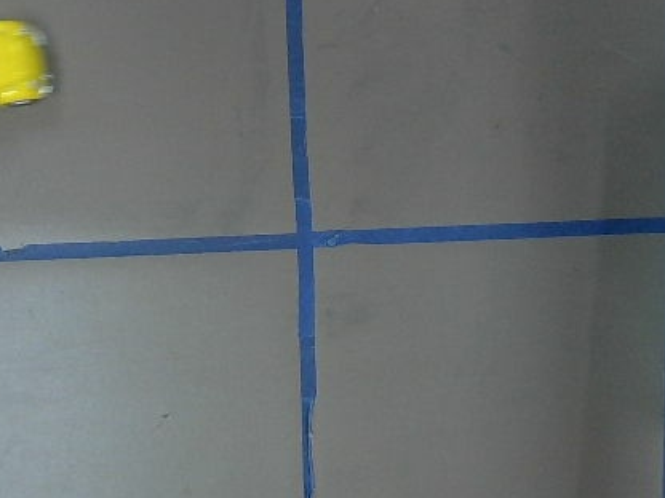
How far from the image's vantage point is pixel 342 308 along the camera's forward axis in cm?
47.4

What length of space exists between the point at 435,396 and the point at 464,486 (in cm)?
6.4

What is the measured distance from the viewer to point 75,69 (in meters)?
0.451

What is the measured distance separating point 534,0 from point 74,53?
286 mm

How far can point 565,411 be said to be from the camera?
49.1cm

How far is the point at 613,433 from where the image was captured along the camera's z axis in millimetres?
495

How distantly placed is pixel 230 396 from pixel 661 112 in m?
0.327

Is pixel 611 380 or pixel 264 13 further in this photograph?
pixel 611 380

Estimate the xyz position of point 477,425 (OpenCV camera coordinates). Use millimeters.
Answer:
(94, 116, 487)

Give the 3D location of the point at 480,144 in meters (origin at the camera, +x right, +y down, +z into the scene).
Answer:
(0.093, -0.066, 0.472)

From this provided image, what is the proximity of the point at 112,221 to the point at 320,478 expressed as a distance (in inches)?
8.43

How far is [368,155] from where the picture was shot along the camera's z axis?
0.468 meters

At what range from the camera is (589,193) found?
48.0cm

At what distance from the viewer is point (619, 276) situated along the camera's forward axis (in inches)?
19.14

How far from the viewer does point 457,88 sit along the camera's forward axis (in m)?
0.468

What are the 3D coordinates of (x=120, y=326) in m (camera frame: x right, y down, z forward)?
(-0.135, 0.049, 0.464)

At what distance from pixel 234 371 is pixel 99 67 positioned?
0.683 feet

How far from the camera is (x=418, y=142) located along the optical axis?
469mm

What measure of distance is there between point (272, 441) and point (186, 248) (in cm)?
13.8

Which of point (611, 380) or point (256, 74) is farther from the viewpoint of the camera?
point (611, 380)
